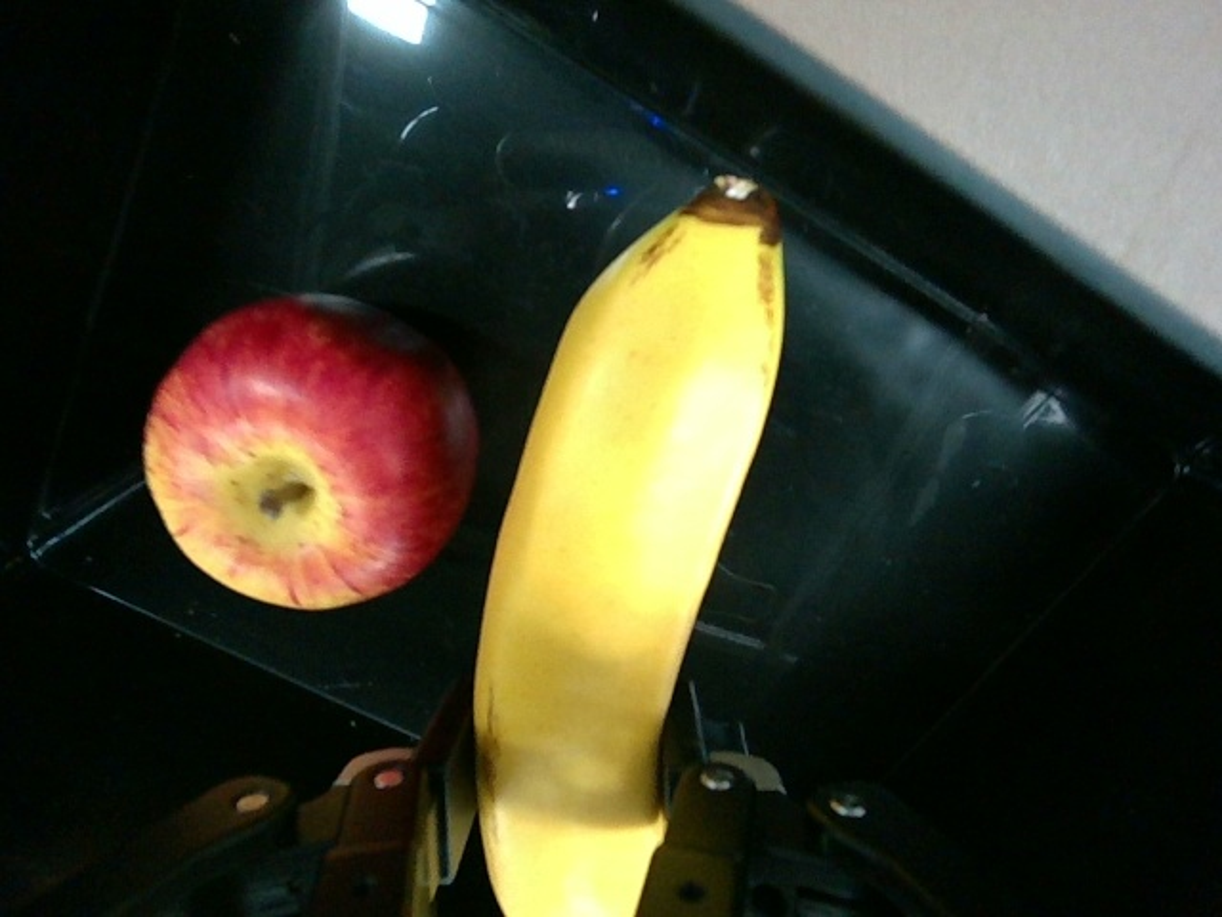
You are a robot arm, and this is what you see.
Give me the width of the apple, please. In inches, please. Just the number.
2.8
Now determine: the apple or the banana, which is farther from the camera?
apple
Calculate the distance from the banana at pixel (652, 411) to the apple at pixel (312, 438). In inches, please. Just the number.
3.1
